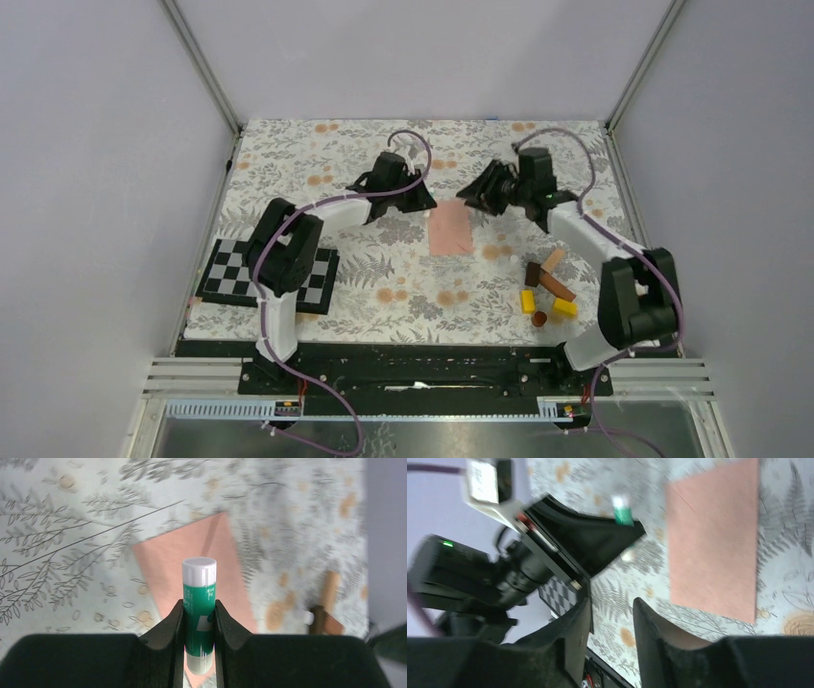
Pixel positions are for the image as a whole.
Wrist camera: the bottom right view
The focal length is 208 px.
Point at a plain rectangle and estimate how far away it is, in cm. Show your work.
Position in the image: (714, 539)
Edges: (668, 537), (756, 540)
Size in pixels = √((756 - 668)² + (540 - 537)²) = 88 px
True size ≈ 10.4 cm
Depth = focal length · true size / size in pixels = 208 · 10.4 / 88 = 24.6 cm
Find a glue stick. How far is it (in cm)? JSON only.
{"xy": [623, 511], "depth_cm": 22.0}
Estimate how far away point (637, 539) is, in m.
0.229
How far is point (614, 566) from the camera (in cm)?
40.2
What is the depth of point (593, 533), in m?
0.222
